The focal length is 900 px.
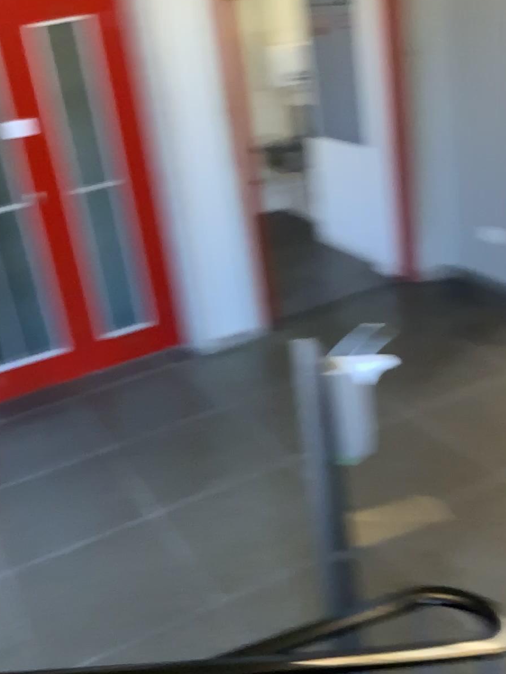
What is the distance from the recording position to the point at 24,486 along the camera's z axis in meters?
4.24

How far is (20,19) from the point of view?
4.60 metres

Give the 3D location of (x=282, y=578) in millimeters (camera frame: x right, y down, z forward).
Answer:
(107, 902, 3368)

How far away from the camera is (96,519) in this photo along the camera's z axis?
3.90 m

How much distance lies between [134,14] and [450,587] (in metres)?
3.26

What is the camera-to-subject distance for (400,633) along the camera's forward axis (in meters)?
2.70

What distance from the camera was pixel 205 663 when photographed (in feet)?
5.05

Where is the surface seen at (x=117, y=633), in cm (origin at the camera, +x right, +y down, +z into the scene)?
(-48, 106, 322)

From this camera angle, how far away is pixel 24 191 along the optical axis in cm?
478

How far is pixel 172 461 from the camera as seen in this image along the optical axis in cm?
426

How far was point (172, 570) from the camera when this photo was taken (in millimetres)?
3512

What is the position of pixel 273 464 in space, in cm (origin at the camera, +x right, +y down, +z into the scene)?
(9, 58, 409)

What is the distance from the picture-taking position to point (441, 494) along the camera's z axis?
12.1ft
